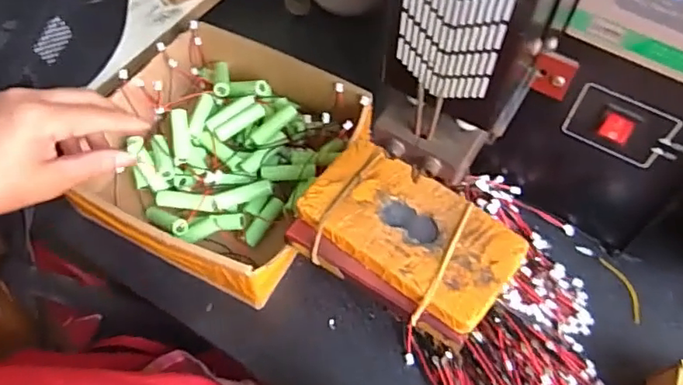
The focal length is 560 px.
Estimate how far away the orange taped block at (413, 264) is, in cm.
40.5
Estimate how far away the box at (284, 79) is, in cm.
49.6
